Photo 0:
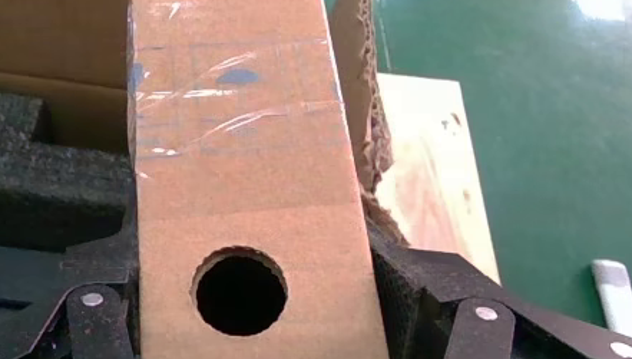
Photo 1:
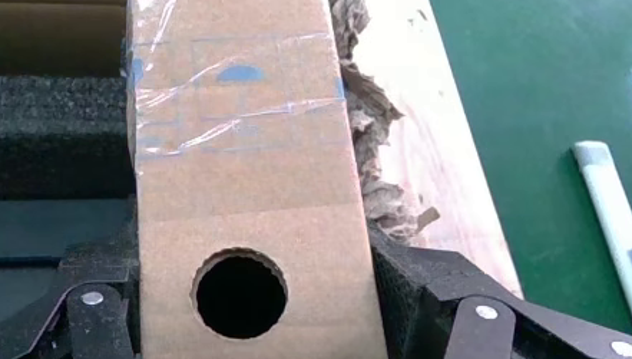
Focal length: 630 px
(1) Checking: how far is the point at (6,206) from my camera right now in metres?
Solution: Approximately 0.378 meters
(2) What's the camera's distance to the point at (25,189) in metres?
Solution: Approximately 0.372 meters
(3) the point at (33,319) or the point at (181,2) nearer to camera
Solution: The point at (33,319)
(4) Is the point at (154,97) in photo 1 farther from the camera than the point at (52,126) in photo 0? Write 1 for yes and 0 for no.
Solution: 0
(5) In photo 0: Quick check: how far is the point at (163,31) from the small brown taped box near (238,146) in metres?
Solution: Approximately 0.036 meters
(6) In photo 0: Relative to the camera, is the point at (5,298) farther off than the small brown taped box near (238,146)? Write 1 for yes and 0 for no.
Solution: 1
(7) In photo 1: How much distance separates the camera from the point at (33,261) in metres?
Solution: Approximately 0.379 meters
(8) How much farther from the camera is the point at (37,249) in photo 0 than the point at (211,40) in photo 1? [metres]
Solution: 0.274 meters
